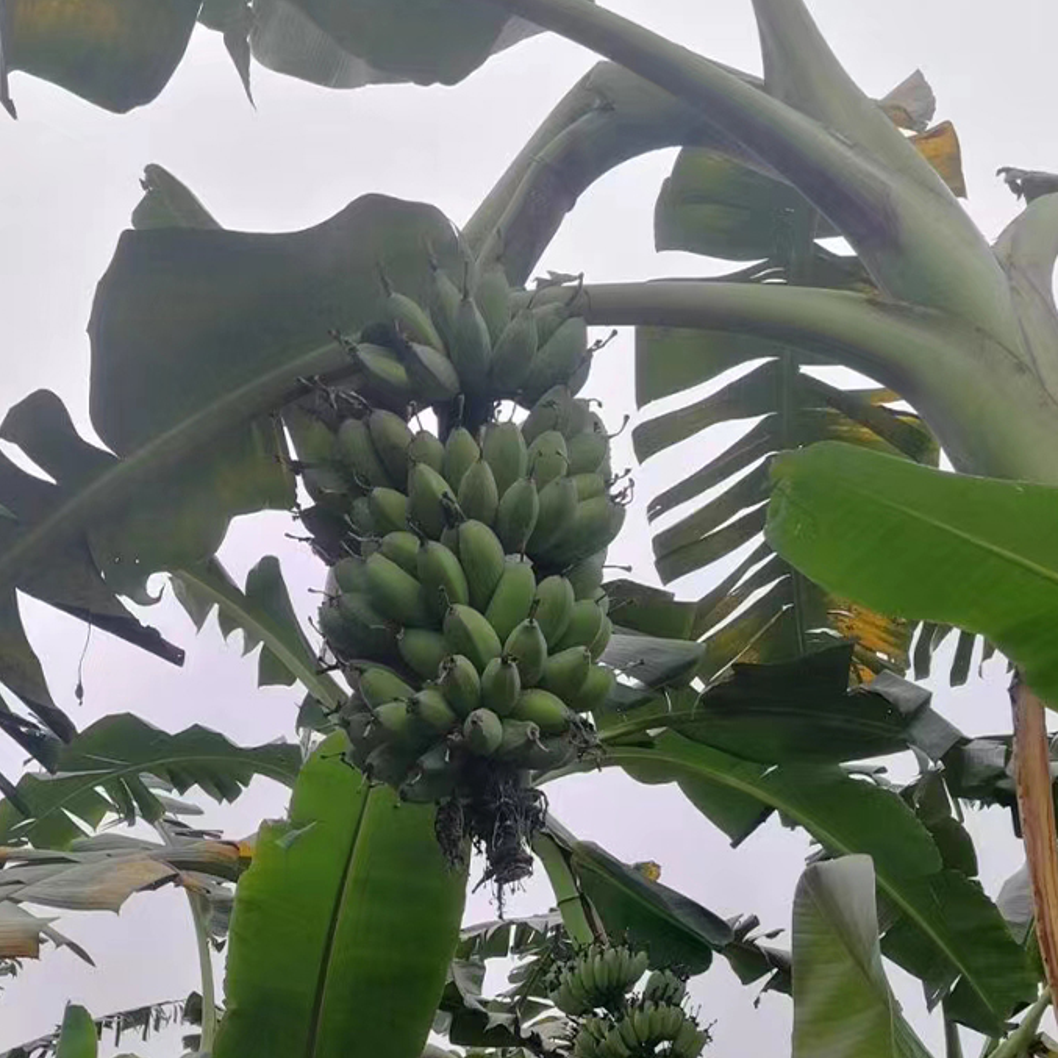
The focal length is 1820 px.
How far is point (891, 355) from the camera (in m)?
2.15
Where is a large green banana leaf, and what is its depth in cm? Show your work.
Location: (779, 424)
Opposite edges: (727, 157), (783, 658)
Span in the image = sqrt((783 - 727)**2 + (658 - 157)**2) = 504 px
Physical span ~ 84.7 cm
Distance from the camera = focal length * physical span / span in the image = 1820 * 84.7 / 504 = 305.9 cm
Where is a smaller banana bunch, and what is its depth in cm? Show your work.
Location: (471, 341)
Opposite edges: (343, 344), (586, 338)
Span in the image = sqrt((586 - 343)**2 + (344 - 338)**2) = 243 px
Physical span ~ 29.7 cm
Distance from the camera = focal length * physical span / span in the image = 1820 * 29.7 / 243 = 222.4 cm
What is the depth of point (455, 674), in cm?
194.5
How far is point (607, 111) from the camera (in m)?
2.38
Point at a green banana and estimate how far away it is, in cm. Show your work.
Location: (471, 344)
Opposite edges: (466, 288), (475, 393)
Span in the image = sqrt((475 - 466)**2 + (393 - 288)**2) = 105 px
Physical span ~ 12.7 cm
Distance from the camera = focal length * physical span / span in the image = 1820 * 12.7 / 105 = 220.1 cm
